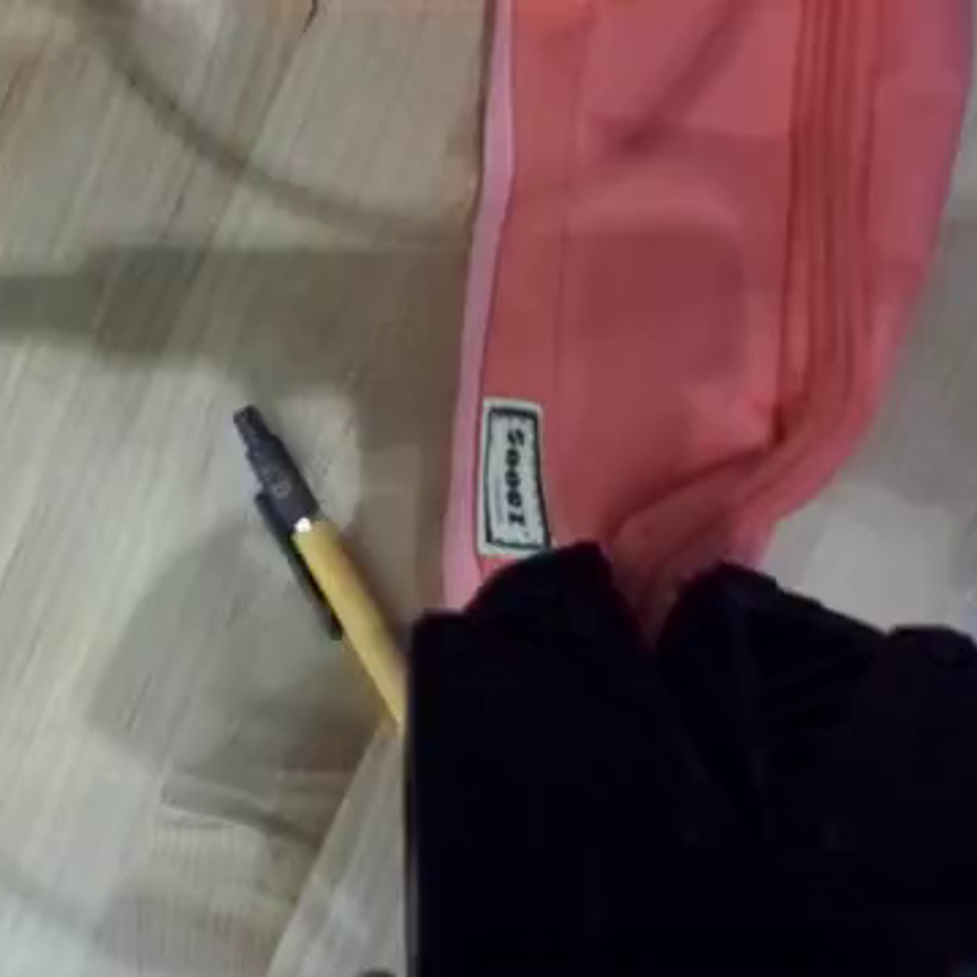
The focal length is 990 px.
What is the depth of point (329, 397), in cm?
25.9
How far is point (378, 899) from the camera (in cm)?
27.0
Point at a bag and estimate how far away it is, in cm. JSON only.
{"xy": [696, 248], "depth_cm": 20.4}
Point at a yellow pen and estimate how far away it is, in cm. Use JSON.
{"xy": [329, 573], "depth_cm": 25.4}
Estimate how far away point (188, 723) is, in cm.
26.3
